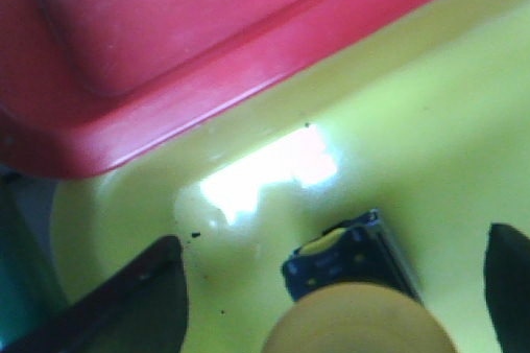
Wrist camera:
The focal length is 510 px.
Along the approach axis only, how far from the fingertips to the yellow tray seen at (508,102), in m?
About 0.06 m, forward only.
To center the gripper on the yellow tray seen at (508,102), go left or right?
That's right.
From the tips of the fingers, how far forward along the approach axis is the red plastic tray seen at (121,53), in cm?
Still 7 cm.
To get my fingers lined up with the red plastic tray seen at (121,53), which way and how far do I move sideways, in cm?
Roughly 7 cm to the left for the red plastic tray seen at (121,53).
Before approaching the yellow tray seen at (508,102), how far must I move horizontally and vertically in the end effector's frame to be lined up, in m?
To line the gripper up with the yellow tray seen at (508,102) in its own frame, it should move 0.05 m to the right and 0.02 m up.
